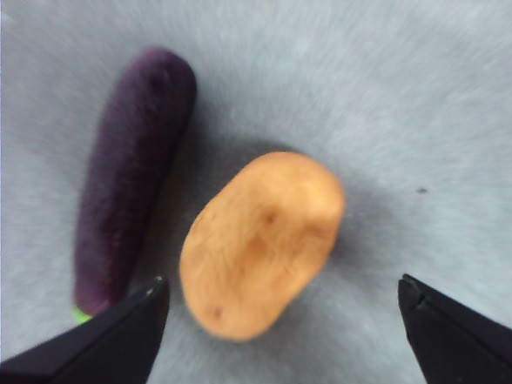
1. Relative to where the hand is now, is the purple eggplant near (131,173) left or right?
left
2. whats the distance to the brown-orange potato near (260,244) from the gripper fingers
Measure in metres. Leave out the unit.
0.037
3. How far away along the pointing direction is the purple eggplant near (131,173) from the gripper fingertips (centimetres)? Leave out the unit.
8.7
